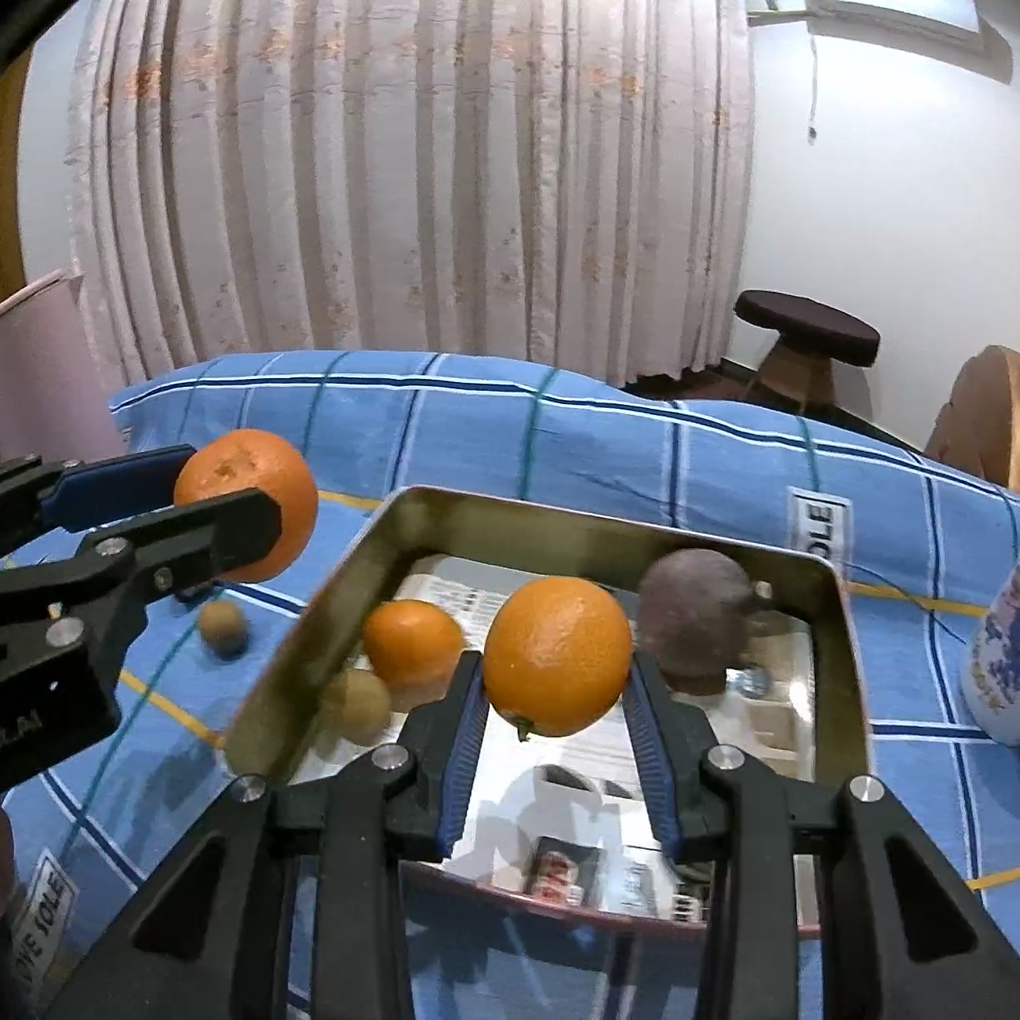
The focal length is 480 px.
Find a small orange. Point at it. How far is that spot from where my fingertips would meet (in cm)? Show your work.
Where the fingertips would meet: pixel (556, 673), depth ~ 12.9 cm
Small orange: pixel (557, 642), depth ~ 10.2 cm
Forward = object depth - fingertip depth = 10.2 - 12.9 = -2.7 cm
Right of the fingertips ~ 0.0 cm
Down from the fingertips ~ -1.5 cm
Distance = sqrt(forward**2 + right**2 + down**2) = sqrt((-2.7)**2 + 0.0**2 + (-1.5)**2) = 3.1 cm
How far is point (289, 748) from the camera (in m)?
0.149
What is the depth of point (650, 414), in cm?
24.1
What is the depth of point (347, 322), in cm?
98.5
